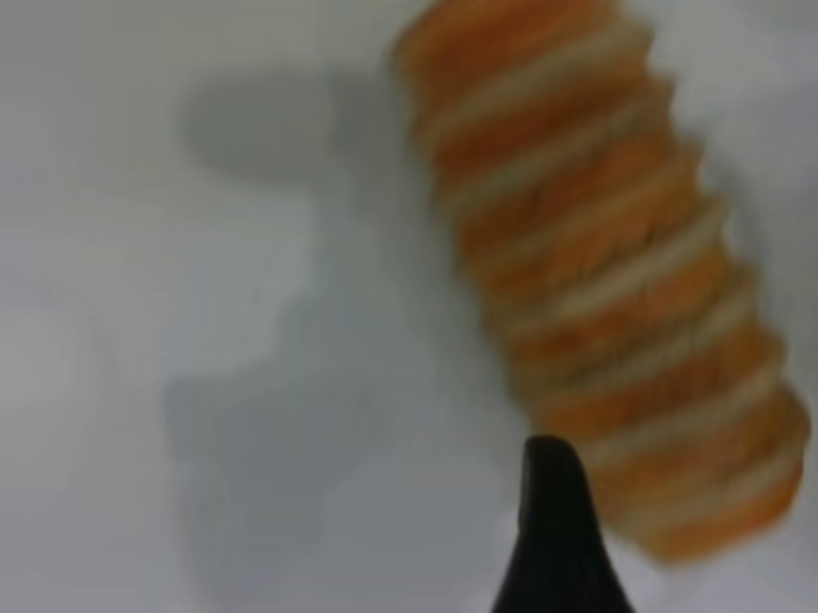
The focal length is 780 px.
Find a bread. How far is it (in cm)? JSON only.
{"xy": [601, 268], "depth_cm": 17.5}
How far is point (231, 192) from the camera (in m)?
0.21
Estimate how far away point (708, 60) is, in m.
0.21
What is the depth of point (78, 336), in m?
0.21
